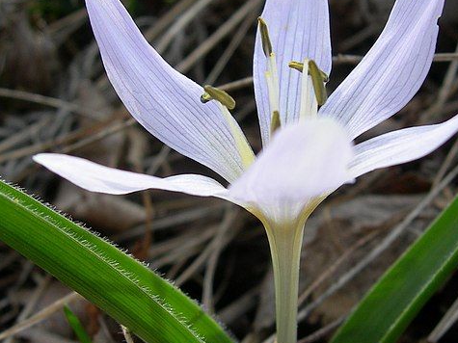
Find the depth of the stamen seen at [270, 66]. Use cm. Just the number.
12.9
